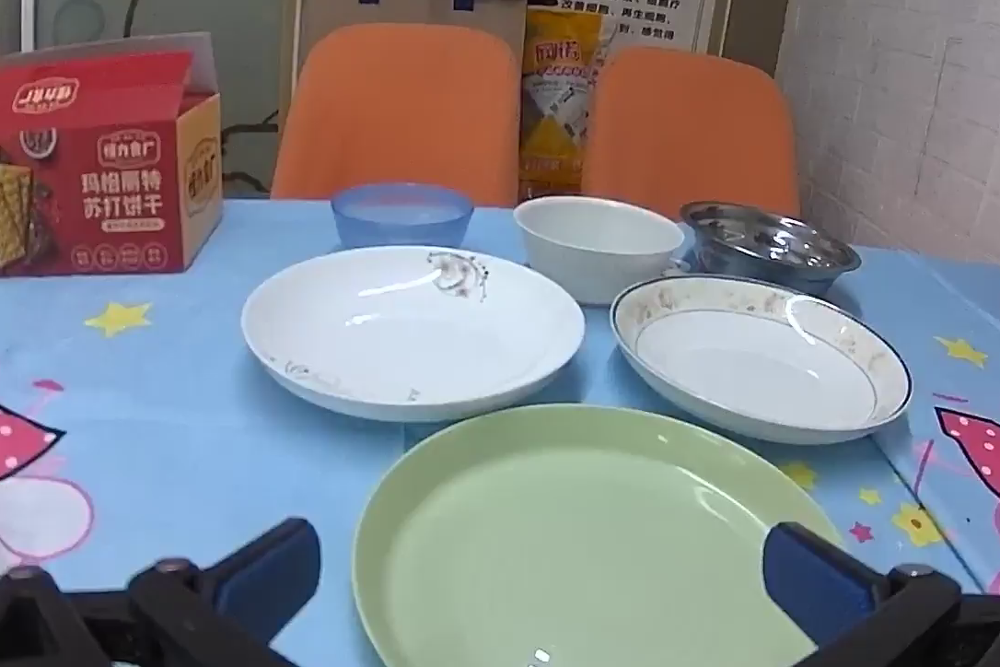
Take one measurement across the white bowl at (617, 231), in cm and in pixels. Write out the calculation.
Physical span: about 8.9 cm
Opposite edges: (524, 242), (670, 261)
Apparent span = sqrt((670 - 524)^2 + (261 - 242)^2) = 147 px
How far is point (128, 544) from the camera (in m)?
0.21
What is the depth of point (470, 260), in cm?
40.8
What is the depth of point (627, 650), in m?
0.20
